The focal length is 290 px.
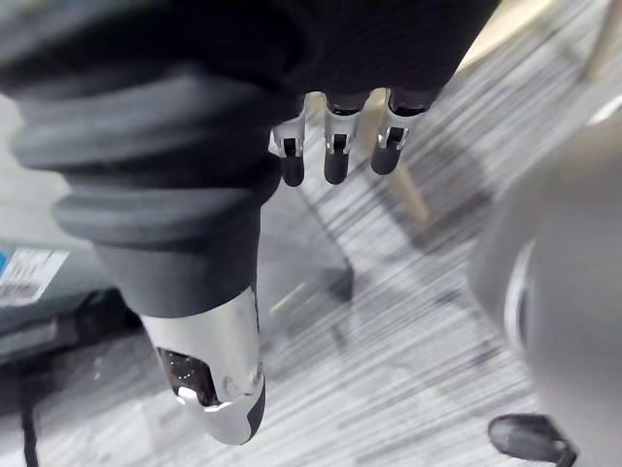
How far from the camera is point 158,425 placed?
856mm

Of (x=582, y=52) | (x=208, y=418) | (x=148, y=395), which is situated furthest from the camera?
(x=148, y=395)

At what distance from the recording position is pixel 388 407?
57.3cm

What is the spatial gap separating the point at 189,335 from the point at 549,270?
20.7 cm

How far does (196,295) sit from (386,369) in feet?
1.972

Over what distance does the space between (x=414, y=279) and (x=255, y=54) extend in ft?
1.945

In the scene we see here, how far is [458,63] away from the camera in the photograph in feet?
0.260

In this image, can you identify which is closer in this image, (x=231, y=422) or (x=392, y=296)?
(x=231, y=422)

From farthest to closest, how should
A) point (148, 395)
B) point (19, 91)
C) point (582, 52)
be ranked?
point (148, 395) > point (582, 52) > point (19, 91)

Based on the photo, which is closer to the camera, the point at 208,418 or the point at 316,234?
the point at 208,418

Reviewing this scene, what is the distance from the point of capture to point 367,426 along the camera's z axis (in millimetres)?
586

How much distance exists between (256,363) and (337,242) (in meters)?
0.591

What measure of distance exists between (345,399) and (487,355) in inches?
11.27

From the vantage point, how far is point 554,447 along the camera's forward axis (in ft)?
1.490

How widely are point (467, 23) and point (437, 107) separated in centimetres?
64.4

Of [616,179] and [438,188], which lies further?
[438,188]

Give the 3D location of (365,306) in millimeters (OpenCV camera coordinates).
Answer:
(135, 132, 621)

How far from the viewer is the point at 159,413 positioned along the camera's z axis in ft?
2.823

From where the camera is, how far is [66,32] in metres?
0.037

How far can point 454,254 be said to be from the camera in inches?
21.88

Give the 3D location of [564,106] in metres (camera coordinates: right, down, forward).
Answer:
(0.461, -0.243, 0.508)

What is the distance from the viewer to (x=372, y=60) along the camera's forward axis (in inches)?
2.55

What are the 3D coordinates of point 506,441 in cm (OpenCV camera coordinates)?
(34.5, 33.2, 48.8)
